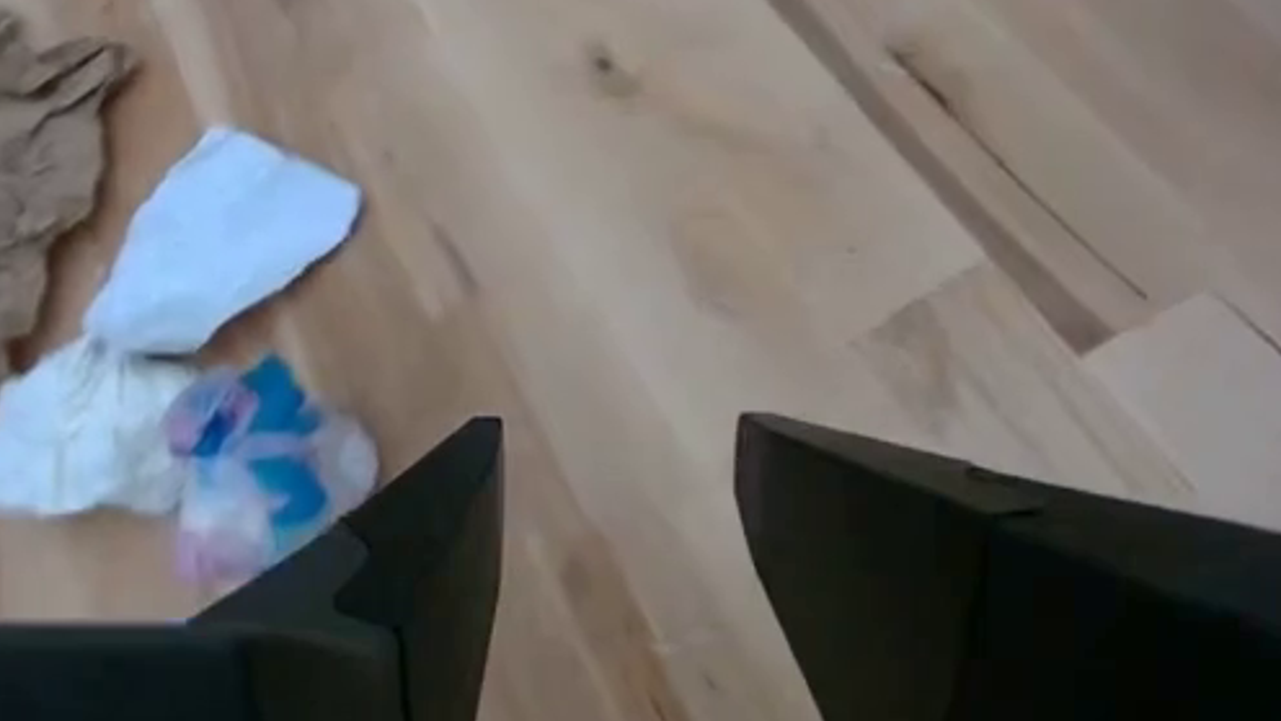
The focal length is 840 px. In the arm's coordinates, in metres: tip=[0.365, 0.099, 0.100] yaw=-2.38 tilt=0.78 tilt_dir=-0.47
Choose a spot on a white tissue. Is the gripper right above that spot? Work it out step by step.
White tissue: at (246, 215)
Going straight down, the gripper lands at: (722, 527)
Error right in the picture: about -0.141 m
Error up in the picture: about 0.100 m
Picture right, in the arm's axes = (cos(yaw), sin(yaw)) = (cos(-2.38), sin(-2.38)) = (-0.724, -0.690)
Picture up, in the arm's axes = (-sin(yaw), cos(yaw)) = (0.690, -0.724)
Move = error right * picture right + error up * picture up = -0.141 * (-0.724, -0.690) + 0.100 * (0.690, -0.724) = (0.171, 0.025) m
New position = tip + move = (0.365, 0.099) + (0.171, 0.025) = (0.536, 0.124) m
Distance to move = sqrt(0.171^2 + 0.025^2) = 0.173 m
Lined up (within 0.02 m)? 0.173 >= 0.02, so no
